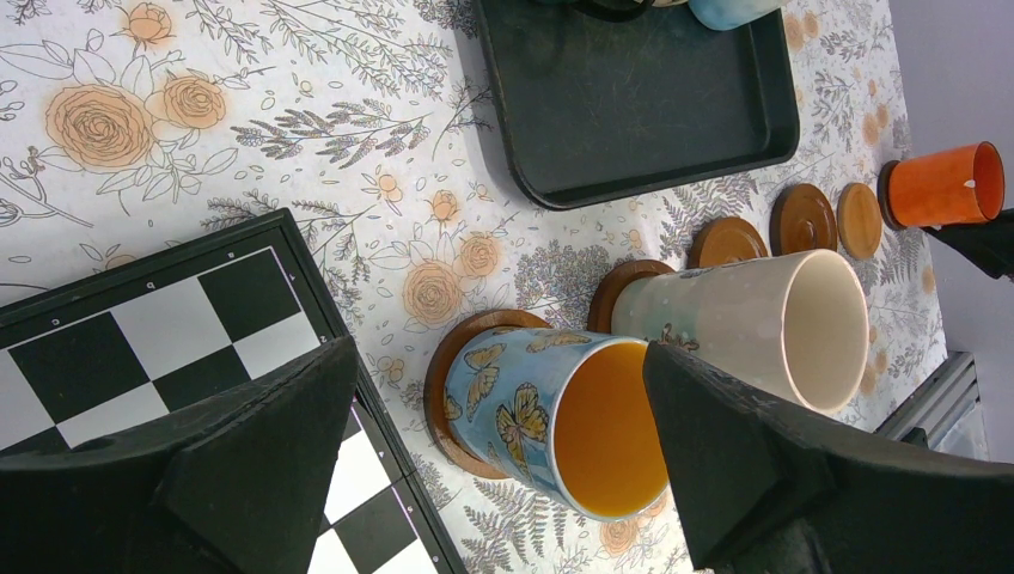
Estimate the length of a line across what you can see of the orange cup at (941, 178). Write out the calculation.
Real span ~ 8.4 cm
Edge pixels: (936, 153), (952, 223)
Span in pixels = sqrt((952 - 936)**2 + (223 - 153)**2) = 72 px
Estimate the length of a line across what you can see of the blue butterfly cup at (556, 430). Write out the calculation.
Real span ~ 7.7 cm
Edge pixels: (553, 497), (562, 330)
Span in pixels = sqrt((562 - 553)**2 + (497 - 330)**2) = 167 px
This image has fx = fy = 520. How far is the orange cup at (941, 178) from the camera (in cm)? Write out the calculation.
Depth = focal length * real span / span in pixels = 520 * 8.4 / 72 = 60.7 cm
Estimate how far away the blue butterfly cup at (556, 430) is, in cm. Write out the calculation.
Depth = focal length * real span / span in pixels = 520 * 7.7 / 167 = 24.0 cm
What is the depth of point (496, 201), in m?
0.346
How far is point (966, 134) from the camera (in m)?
0.684
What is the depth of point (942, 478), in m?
0.054
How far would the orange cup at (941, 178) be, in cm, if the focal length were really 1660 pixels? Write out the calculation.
Depth = focal length * real span / span in pixels = 1660 * 8.4 / 72 = 193.7 cm
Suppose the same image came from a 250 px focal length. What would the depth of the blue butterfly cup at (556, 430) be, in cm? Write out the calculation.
Depth = focal length * real span / span in pixels = 250 * 7.7 / 167 = 11.5 cm
